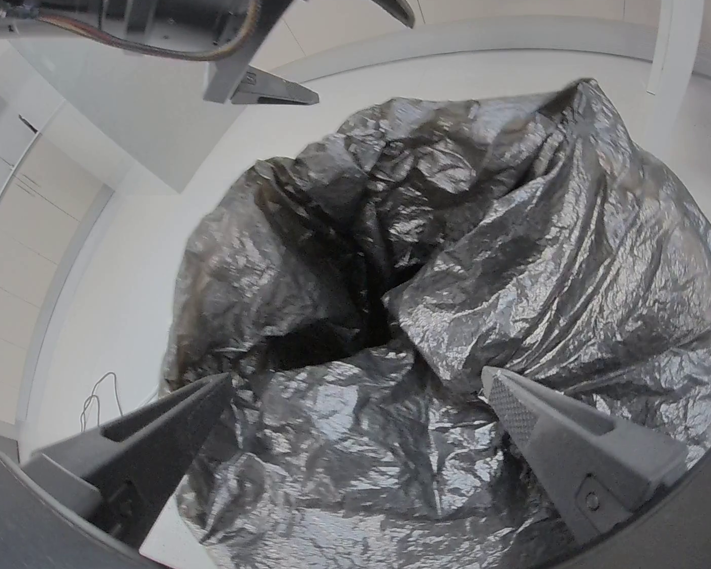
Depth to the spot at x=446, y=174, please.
It's 4.5in away.
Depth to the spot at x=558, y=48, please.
It's 14.5in away.
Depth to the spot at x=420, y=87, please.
It's 19.7in away.
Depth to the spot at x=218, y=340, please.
It's 4.9in away.
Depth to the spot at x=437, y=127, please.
It's 4.2in away.
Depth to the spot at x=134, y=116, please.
It's 22.0in away.
